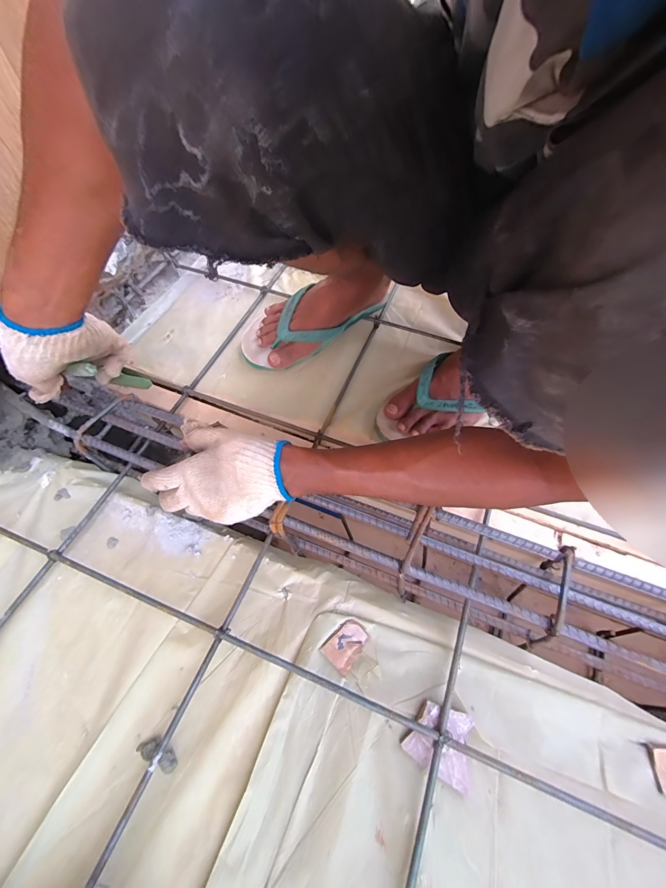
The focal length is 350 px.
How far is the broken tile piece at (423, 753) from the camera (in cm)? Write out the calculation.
Endpoints: (400, 743), (468, 783)
True size: about 7.5 cm
Size in pixels = sqrt((468 - 400)^2 + (783 - 743)^2) = 79 px
Distance from the camera = focal length * true size / size in pixels = 350 * 7.5 / 79 = 33.2 cm
